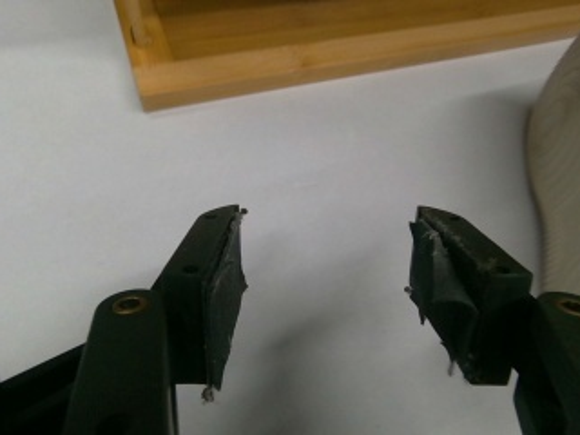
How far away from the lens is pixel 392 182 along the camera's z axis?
0.173m

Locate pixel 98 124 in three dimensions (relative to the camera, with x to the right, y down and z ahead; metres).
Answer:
(-0.084, -0.041, 0.174)

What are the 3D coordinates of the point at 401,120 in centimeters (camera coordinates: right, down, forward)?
(5.6, -4.8, 19.6)

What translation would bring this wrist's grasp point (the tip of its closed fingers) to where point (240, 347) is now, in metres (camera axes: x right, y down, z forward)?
(-0.027, 0.035, 0.015)

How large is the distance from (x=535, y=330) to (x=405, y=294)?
78mm

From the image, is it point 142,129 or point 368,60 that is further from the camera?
point 368,60

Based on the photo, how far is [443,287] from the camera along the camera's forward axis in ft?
0.265

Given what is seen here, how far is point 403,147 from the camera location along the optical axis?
0.185m

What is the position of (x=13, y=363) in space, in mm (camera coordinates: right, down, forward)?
(-83, 44, 118)

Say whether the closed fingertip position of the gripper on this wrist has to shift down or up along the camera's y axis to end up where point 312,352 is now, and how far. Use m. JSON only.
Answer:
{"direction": "down", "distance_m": 0.037}

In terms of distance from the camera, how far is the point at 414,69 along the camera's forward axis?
8.66 inches

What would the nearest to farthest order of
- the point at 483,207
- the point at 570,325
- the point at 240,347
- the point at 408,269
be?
the point at 570,325 < the point at 240,347 < the point at 408,269 < the point at 483,207

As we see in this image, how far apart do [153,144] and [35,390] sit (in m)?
0.124

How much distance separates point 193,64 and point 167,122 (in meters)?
0.034

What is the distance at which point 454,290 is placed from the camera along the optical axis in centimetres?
7.9

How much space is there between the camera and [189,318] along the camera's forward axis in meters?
0.072

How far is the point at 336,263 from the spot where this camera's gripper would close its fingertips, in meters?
0.036

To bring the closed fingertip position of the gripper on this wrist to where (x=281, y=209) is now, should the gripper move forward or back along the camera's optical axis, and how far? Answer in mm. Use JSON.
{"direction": "forward", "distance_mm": 46}

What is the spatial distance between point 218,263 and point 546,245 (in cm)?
14.8

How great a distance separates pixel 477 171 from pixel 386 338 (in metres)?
0.096

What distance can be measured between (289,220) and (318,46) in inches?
4.19

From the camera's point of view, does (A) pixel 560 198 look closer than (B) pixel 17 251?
No

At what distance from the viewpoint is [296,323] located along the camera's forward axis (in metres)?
0.134

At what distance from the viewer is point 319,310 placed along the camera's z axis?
13.7 centimetres

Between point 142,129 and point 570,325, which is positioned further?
point 142,129

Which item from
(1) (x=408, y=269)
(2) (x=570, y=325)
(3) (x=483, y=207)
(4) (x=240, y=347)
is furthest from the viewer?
(3) (x=483, y=207)

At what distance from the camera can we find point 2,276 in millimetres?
132
